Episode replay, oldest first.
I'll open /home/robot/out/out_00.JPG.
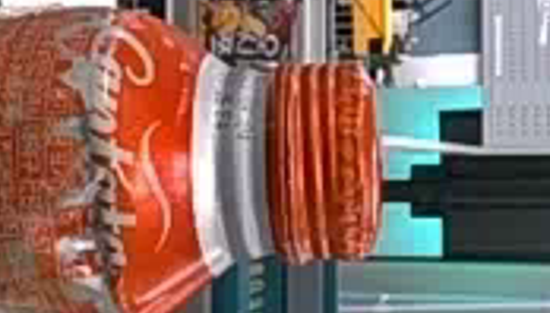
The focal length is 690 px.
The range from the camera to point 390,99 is 2.2 m.
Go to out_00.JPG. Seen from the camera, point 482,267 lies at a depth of 2.2 m.
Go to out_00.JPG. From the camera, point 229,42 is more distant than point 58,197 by 1.4 m.
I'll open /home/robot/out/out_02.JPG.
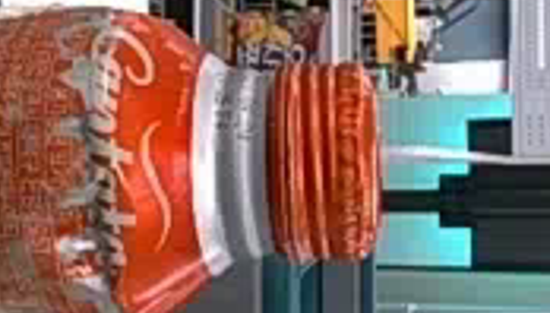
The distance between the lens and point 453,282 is 2.2 m.
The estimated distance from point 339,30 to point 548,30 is 0.4 m.
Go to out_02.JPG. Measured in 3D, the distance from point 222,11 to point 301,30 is 0.2 m.
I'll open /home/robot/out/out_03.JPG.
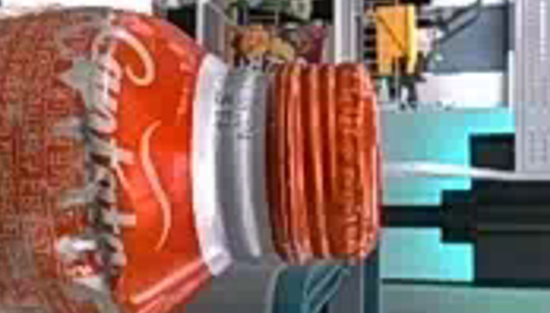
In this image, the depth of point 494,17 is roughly 8.3 m.
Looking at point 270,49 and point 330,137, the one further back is point 270,49.
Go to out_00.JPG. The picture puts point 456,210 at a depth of 1.5 m.
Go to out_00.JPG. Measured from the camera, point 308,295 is 0.5 m away.
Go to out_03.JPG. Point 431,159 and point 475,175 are 0.7 m apart.
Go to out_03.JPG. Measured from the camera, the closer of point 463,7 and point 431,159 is point 431,159.
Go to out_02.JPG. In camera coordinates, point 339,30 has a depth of 1.5 m.
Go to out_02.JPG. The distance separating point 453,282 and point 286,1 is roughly 1.1 m.
